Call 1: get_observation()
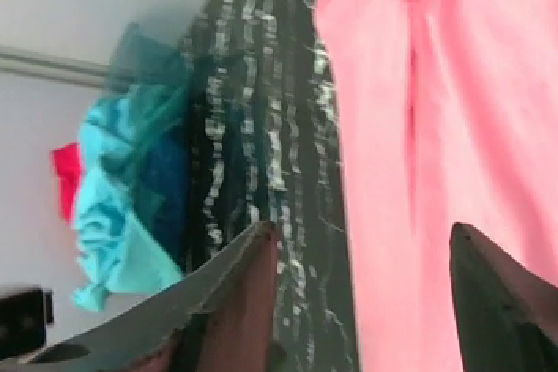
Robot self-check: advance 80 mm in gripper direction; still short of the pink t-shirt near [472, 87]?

Yes.

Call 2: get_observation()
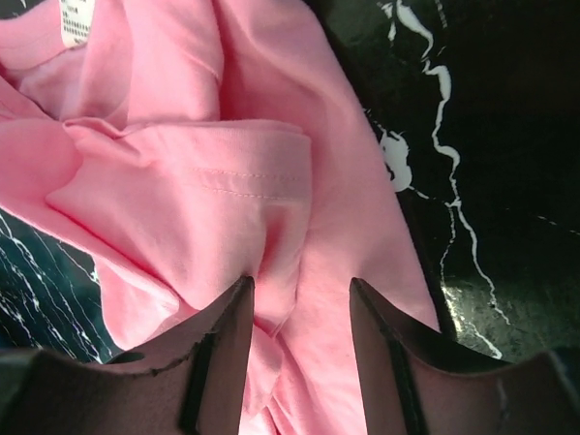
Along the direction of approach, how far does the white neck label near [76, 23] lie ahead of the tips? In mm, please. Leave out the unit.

100

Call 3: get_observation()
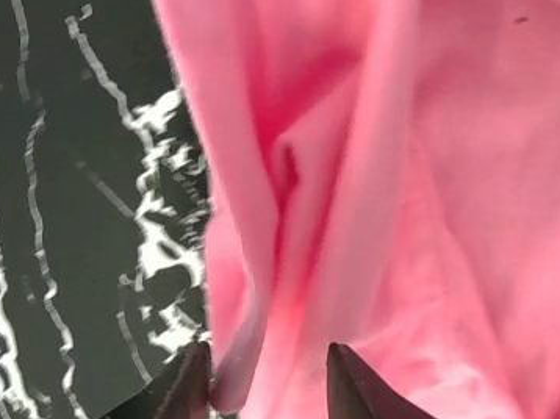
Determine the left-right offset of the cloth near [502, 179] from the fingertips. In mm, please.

right 64

